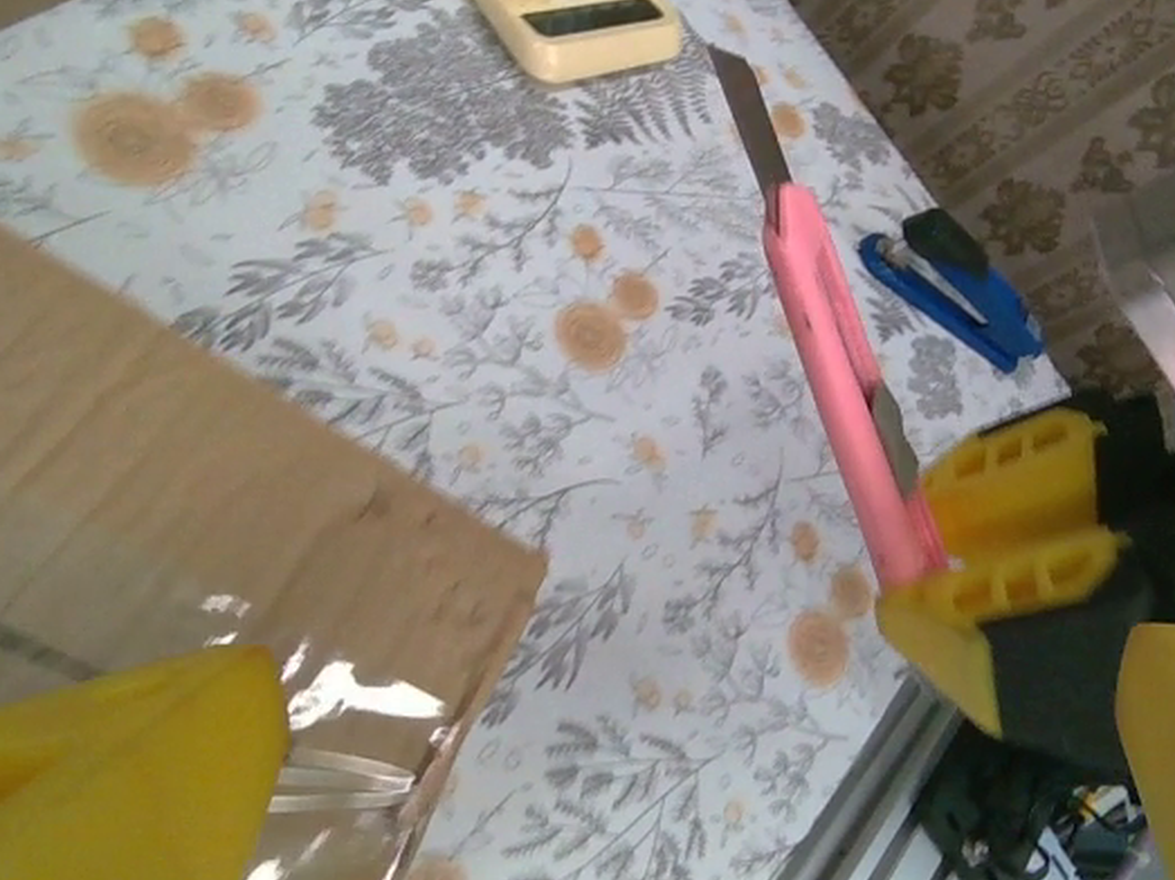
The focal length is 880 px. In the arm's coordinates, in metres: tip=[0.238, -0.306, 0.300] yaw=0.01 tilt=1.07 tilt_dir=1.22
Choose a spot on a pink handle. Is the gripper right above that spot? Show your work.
Pink handle: at (816, 299)
Spot straight below the gripper: (387, 758)
Gap right in the picture ≈ 0.064 m
Gap up in the picture ≈ 0.094 m
Picture right, in the arm's axes = (cos(yaw), sin(yaw)) = (cos(0.01), sin(0.01)) = (1.000, 0.010)
Picture up, in the arm's axes = (-sin(yaw), cos(yaw)) = (-0.010, 1.000)
Move = gap right × picture right + gap up × picture up = 0.064 × (1.000, 0.010) + 0.094 × (-0.010, 1.000) = (0.063, 0.095) m
Target = tip + move = (0.238, -0.306) + (0.063, 0.095) = (0.301, -0.211) m
Length of the move = √(0.063² + 0.095²) = 0.114 m
Lined up (within 0.02 m)? 0.114 ≥ 0.02, so no
